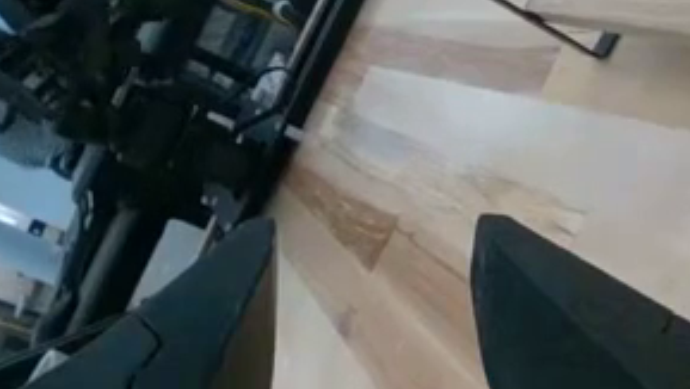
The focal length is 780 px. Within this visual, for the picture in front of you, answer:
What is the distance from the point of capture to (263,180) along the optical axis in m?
0.73

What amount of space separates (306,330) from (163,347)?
1.461ft

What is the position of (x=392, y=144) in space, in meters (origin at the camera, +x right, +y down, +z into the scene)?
(0.030, -0.033, 0.502)

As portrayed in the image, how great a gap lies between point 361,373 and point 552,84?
180 millimetres

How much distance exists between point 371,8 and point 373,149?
7.35 inches

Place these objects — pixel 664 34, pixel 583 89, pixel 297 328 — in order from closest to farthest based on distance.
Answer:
pixel 664 34, pixel 583 89, pixel 297 328

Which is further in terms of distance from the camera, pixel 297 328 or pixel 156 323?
pixel 297 328

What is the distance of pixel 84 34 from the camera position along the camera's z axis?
56.7 centimetres

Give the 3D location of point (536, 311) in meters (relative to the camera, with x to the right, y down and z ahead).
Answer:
(0.019, 0.012, 0.083)

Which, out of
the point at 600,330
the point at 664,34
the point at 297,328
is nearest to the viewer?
the point at 600,330

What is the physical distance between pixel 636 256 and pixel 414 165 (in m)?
0.19

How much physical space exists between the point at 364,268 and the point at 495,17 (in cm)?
16.5

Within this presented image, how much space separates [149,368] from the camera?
0.213ft

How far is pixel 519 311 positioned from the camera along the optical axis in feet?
0.29

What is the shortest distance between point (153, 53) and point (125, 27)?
0.09 m

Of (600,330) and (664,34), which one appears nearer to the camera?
(600,330)

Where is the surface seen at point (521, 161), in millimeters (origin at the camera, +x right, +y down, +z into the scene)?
(81, -16, 367)

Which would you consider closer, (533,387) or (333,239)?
(533,387)

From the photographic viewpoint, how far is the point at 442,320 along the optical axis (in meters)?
0.38

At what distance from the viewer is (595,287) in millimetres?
83

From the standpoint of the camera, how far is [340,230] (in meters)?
0.52

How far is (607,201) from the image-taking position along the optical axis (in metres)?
0.31

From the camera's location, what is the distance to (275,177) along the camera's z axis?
703 millimetres
